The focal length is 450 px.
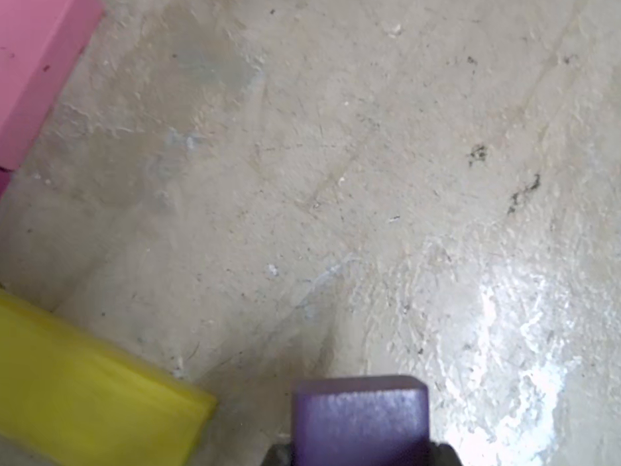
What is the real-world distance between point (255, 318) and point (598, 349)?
4.66 inches

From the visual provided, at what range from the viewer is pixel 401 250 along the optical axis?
5.92 inches

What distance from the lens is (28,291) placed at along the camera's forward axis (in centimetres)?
15.4

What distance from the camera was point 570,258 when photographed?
0.148 metres

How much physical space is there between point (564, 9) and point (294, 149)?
11.4 cm

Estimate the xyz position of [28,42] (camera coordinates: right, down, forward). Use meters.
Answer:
(-0.084, -0.054, 0.146)

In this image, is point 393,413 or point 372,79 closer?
point 393,413

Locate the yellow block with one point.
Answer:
(37, 379)

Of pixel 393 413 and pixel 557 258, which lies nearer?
pixel 393 413

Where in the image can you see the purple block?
(357,413)

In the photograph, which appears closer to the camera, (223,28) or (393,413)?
(393,413)

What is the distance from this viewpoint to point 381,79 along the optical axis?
15.7 centimetres

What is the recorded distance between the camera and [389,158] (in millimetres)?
154

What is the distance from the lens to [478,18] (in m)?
0.157

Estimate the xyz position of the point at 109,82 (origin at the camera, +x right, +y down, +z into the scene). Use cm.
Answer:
(-6.6, -4.8, 15.9)

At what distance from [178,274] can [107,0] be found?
93mm

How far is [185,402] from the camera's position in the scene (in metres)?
0.134

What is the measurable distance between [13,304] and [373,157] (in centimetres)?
11.7

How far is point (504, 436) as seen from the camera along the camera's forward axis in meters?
0.143
